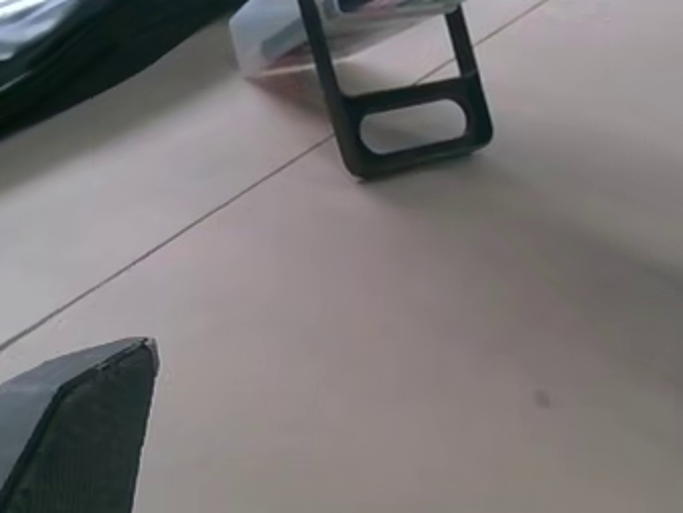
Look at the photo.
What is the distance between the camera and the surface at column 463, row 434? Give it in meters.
0.235 m

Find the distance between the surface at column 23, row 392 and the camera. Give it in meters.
0.076 m

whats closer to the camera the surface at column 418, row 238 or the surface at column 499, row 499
the surface at column 499, row 499

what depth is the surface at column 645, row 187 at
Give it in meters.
0.374 m

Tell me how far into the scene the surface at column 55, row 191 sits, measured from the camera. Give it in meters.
0.336 m

